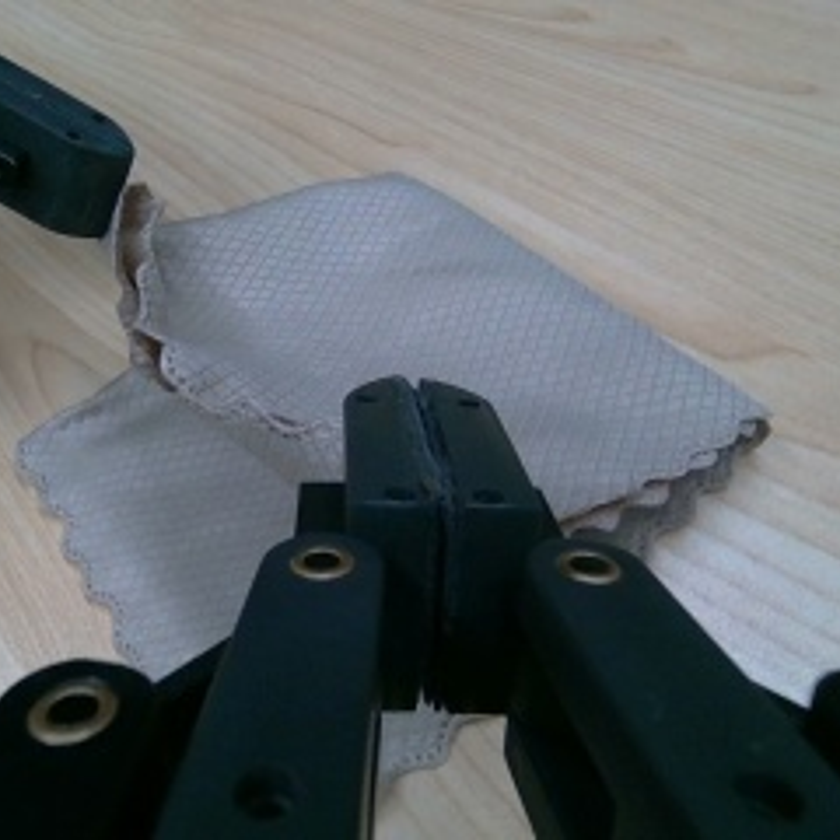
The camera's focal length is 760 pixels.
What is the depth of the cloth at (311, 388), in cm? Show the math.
Real size ~ 15.1 cm
Edges: (24, 462), (614, 311)
Size in pixels = sqrt((614 - 24)**2 + (462 - 311)**2) = 609 px
Distance = focal length * real size / size in pixels = 760 * 15.1 / 609 = 18.8 cm
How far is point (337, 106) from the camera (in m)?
0.27
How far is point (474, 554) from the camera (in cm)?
7.6
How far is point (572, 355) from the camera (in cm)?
17.5
